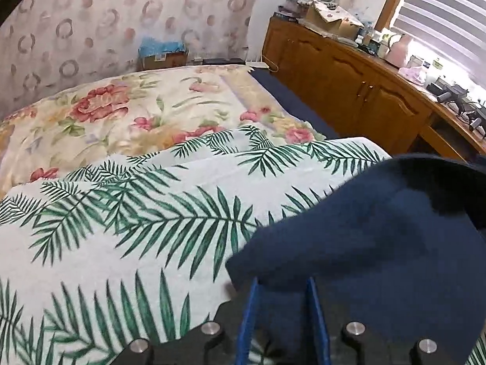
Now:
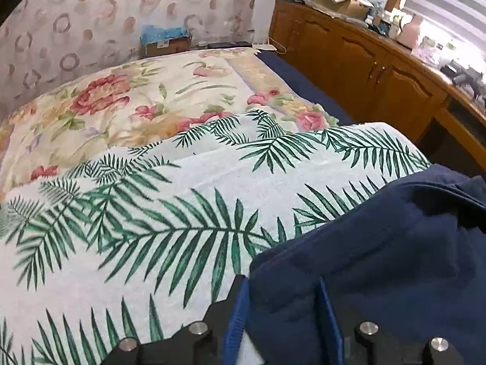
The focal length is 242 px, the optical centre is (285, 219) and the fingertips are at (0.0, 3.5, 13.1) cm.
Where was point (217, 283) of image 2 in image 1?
[219, 260]
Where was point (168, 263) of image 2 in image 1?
[177, 243]
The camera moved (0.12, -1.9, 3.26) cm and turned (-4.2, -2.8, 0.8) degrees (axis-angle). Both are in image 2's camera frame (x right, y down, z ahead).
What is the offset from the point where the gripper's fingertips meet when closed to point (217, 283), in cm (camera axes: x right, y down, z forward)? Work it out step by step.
Match in image 1: (219, 260)
Lens distortion: small
With the camera's turn undone = (219, 260) rotated by (4.2, 2.8, -0.8) degrees = (233, 242)
Shift in y = 242 - 283 = -41 px
Pixels from centre = 242 - 219 = 23 px
Depth = (focal length × move down - pixels from centre × move ahead) / shift = (242 × (-1.9) - 23 × 3.26) / (-41) = (-459.8 - 74.98) / (-41) = -534.78 / (-41) = 13.0 cm
Right of the camera ≈ -3.8 cm
Down from the camera ≈ 3.6 cm
From the fingertips = (right, down, depth) - fingertips = (-3.8, 3.6, 13.0) - (0.0, 3.5, 13.1) = (-3.8, 0.1, -0.1) cm
If I closed now, would that point be between the fingertips? maybe
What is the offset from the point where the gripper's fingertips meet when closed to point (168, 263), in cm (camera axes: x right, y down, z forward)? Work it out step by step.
Match in image 1: (177, 243)
Lens distortion: noticeable, but triangulation still works here
With the camera's turn undone = (177, 243) rotated by (4.2, 2.8, -0.8) degrees = (192, 226)
Shift in y = 226 - 263 = -37 px
Pixels from centre = 226 - 219 = 7 px
Depth = (focal length × move down - pixels from centre × move ahead) / shift = (242 × (-1.9) - 7 × 3.26) / (-37) = (-459.8 - 22.82) / (-37) = -482.62 / (-37) = 13.0 cm
Right of the camera ≈ -6.9 cm
Down from the camera ≈ 2.6 cm
From the fingertips = (right, down, depth) - fingertips = (-6.9, 2.6, 13.0) - (0.0, 3.5, 13.1) = (-6.9, -0.9, -0.1) cm
If I closed now, would that point be between the fingertips? no
